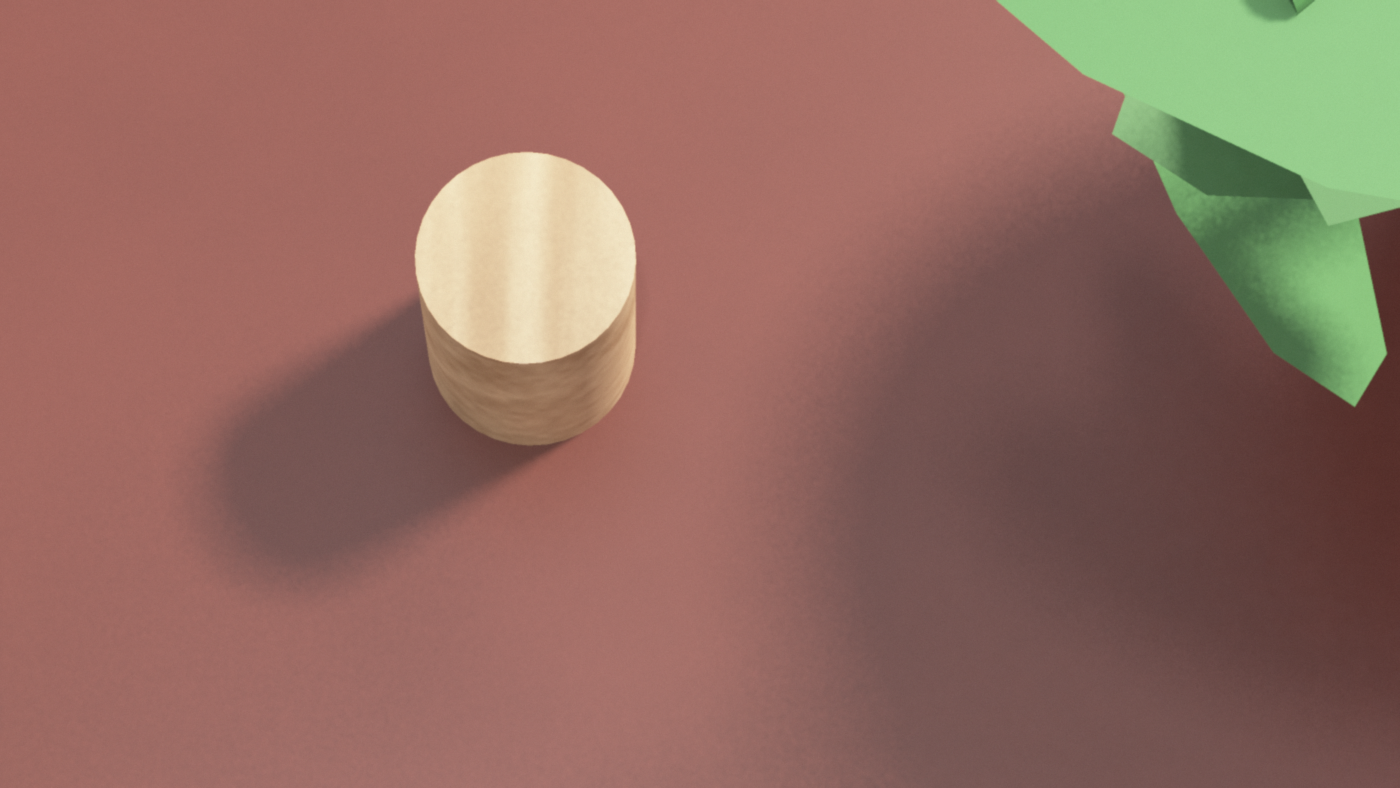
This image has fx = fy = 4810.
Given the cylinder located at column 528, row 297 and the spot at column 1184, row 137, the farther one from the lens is the cylinder located at column 528, row 297.
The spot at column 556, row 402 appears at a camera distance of 59.9 centimetres.
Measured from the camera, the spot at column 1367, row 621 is 61.3 centimetres away.
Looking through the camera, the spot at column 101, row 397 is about 61.9 centimetres away.
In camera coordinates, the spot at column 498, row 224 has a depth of 58.4 centimetres.
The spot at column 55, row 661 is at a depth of 61.0 centimetres.
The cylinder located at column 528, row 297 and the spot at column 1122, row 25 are 29.8 centimetres apart.
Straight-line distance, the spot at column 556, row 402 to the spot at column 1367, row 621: 10.8 centimetres.
